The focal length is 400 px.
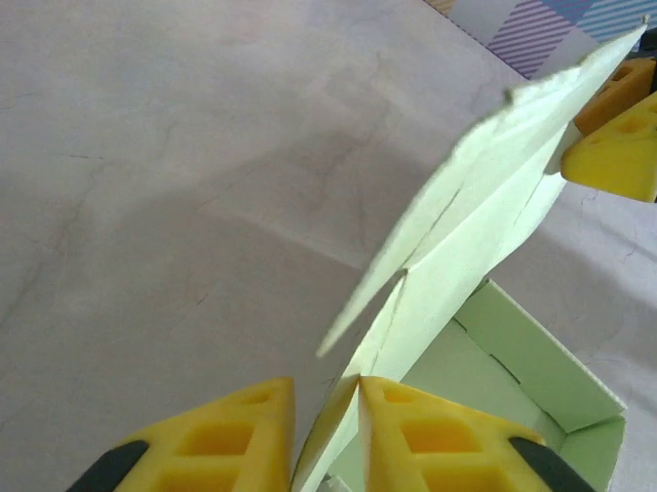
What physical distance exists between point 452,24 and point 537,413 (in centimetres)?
59.0

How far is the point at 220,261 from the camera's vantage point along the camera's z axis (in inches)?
8.93

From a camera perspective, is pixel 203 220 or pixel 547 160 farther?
pixel 203 220

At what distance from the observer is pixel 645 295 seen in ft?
1.204

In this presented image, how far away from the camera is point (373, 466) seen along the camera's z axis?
0.233 ft

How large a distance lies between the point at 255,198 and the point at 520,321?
0.588ft

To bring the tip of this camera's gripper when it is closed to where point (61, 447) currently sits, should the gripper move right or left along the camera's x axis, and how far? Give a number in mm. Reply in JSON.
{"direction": "left", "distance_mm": 102}

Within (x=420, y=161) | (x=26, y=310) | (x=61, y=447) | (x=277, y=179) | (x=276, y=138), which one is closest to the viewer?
(x=61, y=447)

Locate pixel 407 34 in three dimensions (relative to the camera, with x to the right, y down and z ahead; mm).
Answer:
(111, -281, 526)

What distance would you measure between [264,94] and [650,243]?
0.432m

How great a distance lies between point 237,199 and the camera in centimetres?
25.8

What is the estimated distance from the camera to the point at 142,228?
0.727 feet

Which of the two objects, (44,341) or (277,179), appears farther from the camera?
(277,179)

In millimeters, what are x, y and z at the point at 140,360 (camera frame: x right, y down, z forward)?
(-83, 51, 182)

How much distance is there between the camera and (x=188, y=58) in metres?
0.325

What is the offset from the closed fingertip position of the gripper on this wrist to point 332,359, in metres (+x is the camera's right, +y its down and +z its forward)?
(0.004, 0.025, 0.124)

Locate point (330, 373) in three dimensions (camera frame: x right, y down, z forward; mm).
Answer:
(4, 67, 212)

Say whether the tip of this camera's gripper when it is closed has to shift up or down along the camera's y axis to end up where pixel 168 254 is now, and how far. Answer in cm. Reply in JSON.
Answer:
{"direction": "up", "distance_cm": 3.1}

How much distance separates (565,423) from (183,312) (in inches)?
9.04

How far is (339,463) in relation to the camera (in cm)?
18.4

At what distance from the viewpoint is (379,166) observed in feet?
1.094

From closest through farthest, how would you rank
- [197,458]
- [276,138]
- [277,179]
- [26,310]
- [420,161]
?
[197,458]
[26,310]
[277,179]
[276,138]
[420,161]

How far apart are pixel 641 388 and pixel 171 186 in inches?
14.07

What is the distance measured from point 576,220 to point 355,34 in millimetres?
318

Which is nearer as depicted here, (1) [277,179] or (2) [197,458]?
(2) [197,458]

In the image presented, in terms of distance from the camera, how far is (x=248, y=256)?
236 millimetres

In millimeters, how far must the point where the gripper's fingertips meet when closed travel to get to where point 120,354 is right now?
128
